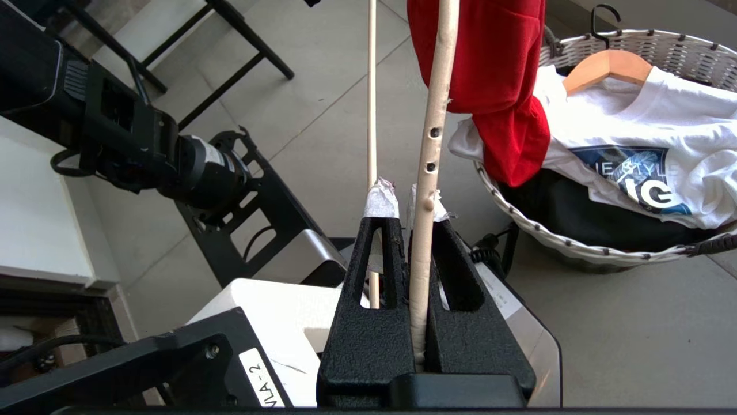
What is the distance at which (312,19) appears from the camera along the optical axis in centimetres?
124.7

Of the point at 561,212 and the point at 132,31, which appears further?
the point at 132,31

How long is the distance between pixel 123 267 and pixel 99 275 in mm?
71

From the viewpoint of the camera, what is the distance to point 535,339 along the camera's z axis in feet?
1.792

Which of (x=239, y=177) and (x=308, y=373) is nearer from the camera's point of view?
(x=308, y=373)

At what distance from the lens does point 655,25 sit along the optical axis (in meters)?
0.730

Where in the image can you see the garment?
(489, 70)

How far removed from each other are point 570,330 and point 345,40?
1.005 m

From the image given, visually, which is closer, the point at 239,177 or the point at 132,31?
the point at 239,177

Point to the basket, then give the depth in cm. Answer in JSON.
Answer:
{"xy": [604, 251], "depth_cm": 47.3}

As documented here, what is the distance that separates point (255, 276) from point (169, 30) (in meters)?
1.439

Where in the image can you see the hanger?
(609, 66)

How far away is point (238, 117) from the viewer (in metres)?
1.232

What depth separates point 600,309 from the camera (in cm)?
74.2

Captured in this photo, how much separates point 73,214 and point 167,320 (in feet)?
1.806

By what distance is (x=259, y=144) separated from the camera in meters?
1.170

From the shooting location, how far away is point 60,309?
111.3 cm

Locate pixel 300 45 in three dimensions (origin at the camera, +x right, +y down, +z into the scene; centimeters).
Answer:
(-23.2, -53.8, 123.1)

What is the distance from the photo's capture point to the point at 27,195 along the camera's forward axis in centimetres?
119.0

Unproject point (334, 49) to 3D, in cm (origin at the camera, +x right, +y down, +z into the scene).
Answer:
(-11.7, -50.0, 117.8)
